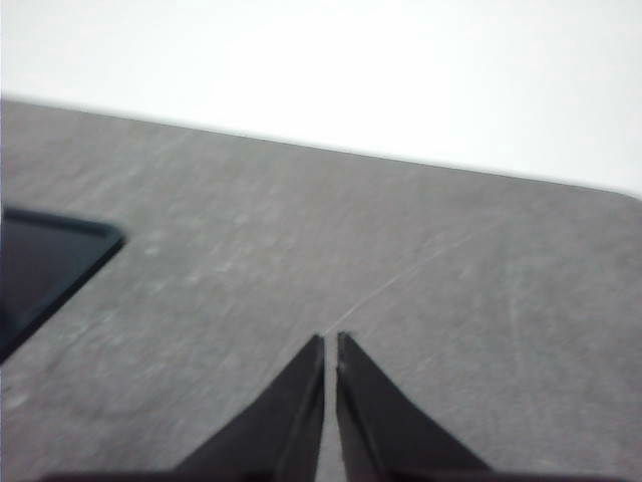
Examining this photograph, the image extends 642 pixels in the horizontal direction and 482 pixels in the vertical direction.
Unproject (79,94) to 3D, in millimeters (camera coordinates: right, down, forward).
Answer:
(-397, -230, 725)

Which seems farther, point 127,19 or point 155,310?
point 127,19

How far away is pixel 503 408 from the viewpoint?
0.975 feet

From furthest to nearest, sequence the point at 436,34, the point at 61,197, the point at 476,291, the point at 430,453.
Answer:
the point at 436,34, the point at 61,197, the point at 476,291, the point at 430,453

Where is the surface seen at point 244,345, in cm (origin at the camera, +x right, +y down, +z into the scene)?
(-5.9, 7.4, 31.6)

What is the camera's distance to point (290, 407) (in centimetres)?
8.5

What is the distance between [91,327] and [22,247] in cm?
12.3

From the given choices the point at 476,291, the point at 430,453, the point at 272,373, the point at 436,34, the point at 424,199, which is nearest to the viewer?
the point at 430,453

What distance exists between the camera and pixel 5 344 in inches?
11.03

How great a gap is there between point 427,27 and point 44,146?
53.3 cm

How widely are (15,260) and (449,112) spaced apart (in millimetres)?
577

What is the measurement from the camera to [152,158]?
591 mm

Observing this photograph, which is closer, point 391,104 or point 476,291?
point 476,291

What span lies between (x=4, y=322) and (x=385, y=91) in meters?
0.558

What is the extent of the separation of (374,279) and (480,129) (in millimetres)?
395

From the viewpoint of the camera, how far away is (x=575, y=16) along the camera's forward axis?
24.00 inches

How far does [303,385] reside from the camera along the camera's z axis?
94 millimetres

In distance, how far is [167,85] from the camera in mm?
707

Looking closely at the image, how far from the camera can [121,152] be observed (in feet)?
1.952

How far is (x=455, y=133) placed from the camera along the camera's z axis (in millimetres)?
699

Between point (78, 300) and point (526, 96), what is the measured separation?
62.5cm

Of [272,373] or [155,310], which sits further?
[155,310]

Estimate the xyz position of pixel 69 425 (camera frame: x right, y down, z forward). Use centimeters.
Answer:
(-14.1, 10.0, 24.6)
